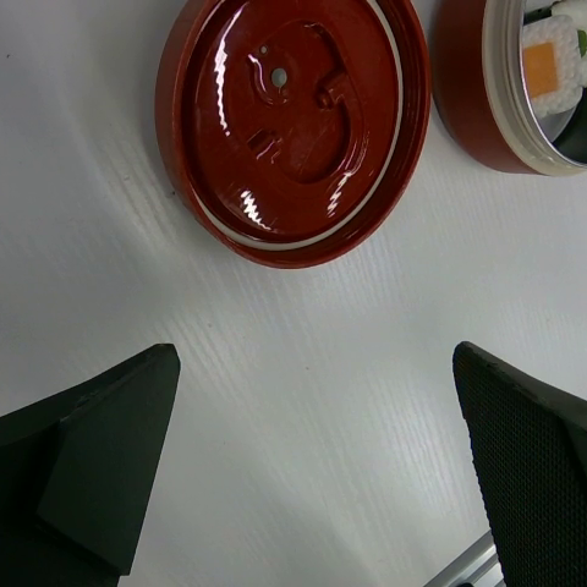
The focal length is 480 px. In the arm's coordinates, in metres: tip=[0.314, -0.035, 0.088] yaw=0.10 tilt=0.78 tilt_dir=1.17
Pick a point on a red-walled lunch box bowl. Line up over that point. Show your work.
Red-walled lunch box bowl: at (482, 103)
Spot straight below the gripper: (243, 307)
Offset right in the picture ≈ 0.103 m
Offset up in the picture ≈ 0.088 m
Picture right, in the arm's axes = (cos(yaw), sin(yaw)) = (cos(0.10), sin(0.10)) = (0.995, 0.100)
Picture up, in the arm's axes = (-sin(yaw), cos(yaw)) = (-0.100, 0.995)
Move = offset right × picture right + offset up × picture up = 0.103 × (0.995, 0.100) + 0.088 × (-0.100, 0.995) = (0.094, 0.098) m
Target = tip + move = (0.314, -0.035) + (0.094, 0.098) = (0.408, 0.063) m
Distance to move = √(0.094² + 0.098²) = 0.136 m
Already lined up (within 0.02 m)? 0.136 ≥ 0.02, so no
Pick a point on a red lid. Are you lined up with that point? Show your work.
Red lid: at (284, 113)
Spot straight below the gripper: (243, 307)
Offset right in the picture ≈ 0.012 m
Offset up in the picture ≈ 0.080 m
Picture right, in the arm's axes = (cos(yaw), sin(yaw)) = (cos(0.10), sin(0.10)) = (0.995, 0.100)
Picture up, in the arm's axes = (-sin(yaw), cos(yaw)) = (-0.100, 0.995)
Move = offset right × picture right + offset up × picture up = 0.012 × (0.995, 0.100) + 0.080 × (-0.100, 0.995) = (0.004, 0.081) m
Target = tip + move = (0.314, -0.035) + (0.004, 0.081) = (0.318, 0.046) m
Distance to move = √(0.004² + 0.081²) = 0.081 m
Lined up (within 0.02 m)? 0.081 ≥ 0.02, so no
